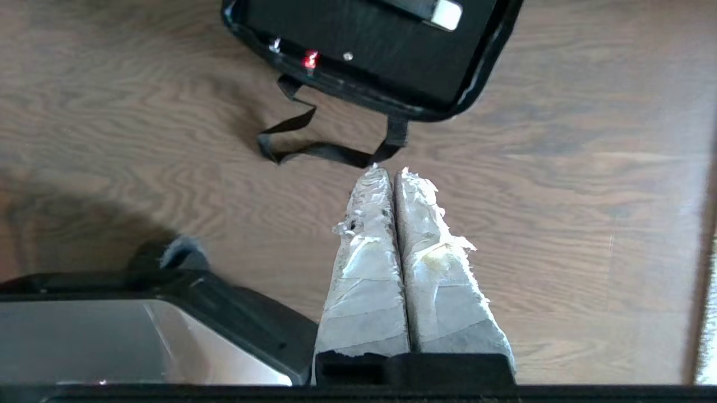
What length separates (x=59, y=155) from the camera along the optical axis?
0.599m

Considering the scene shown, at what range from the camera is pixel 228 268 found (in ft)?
2.019

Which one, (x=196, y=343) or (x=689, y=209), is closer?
(x=196, y=343)

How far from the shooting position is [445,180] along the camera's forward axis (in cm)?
55.9

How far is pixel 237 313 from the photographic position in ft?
1.304

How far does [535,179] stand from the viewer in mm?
548

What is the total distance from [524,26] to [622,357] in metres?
0.557

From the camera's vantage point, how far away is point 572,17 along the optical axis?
1.642 ft

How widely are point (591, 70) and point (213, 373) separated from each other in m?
0.624

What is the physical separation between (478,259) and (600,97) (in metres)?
0.299

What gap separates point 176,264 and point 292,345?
0.218 meters

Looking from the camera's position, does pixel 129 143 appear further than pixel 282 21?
Yes

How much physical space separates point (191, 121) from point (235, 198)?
0.139 m

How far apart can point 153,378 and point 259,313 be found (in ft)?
0.398

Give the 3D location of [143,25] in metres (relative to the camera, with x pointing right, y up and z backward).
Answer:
(-0.330, 0.274, -0.548)

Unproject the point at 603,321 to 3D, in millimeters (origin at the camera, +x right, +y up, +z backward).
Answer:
(404, -194, -585)

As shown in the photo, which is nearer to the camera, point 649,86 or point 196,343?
point 196,343

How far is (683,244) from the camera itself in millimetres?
555

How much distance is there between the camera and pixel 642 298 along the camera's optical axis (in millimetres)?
574

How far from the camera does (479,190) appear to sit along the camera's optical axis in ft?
1.830

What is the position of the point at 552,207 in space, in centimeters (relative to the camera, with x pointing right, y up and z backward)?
(30.1, -0.5, -55.5)
